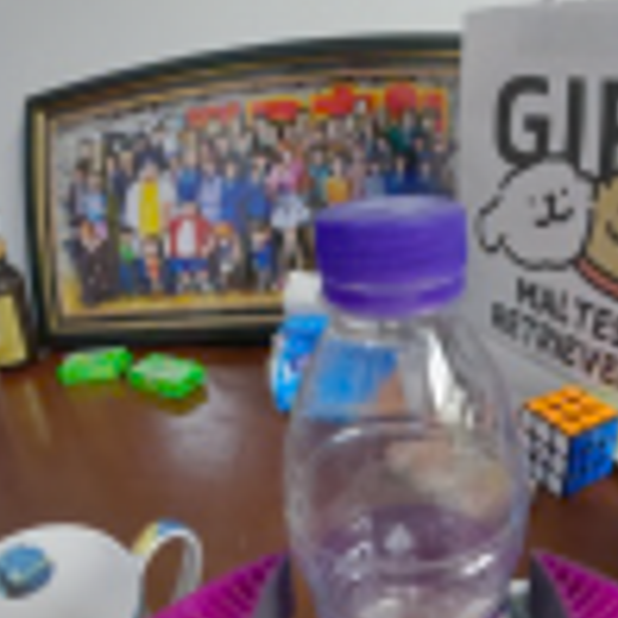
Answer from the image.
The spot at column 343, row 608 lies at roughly 4.8 inches from the camera.
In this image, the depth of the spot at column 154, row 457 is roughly 17.7 inches.
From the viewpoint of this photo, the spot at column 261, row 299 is 25.3 inches away.
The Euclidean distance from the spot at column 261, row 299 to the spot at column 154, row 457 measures 9.8 inches.
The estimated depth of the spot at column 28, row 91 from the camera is 26.8 inches.
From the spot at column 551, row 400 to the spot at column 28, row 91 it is 30.7 inches.
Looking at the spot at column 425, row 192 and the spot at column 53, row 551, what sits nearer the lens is the spot at column 53, row 551.
